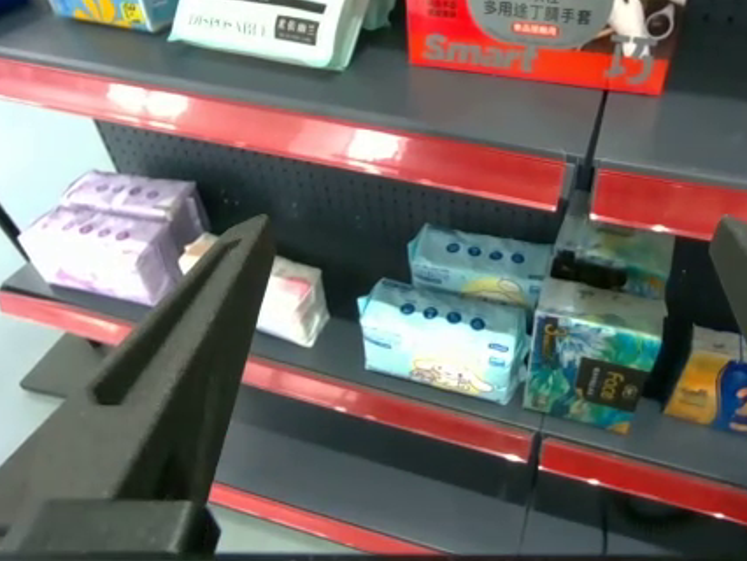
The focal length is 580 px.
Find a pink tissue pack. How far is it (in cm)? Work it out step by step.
Location: (106, 255)
Endpoints: (94, 292), (107, 212)
Size in pixels = sqrt((107 - 94)^2 + (292 - 212)^2) = 81 px
Real size ≈ 11.4 cm
Depth = focal length * real size / size in pixels = 580 * 11.4 / 81 = 81.6 cm
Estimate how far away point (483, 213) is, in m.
0.814
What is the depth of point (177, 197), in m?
0.849
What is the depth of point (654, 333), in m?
0.597
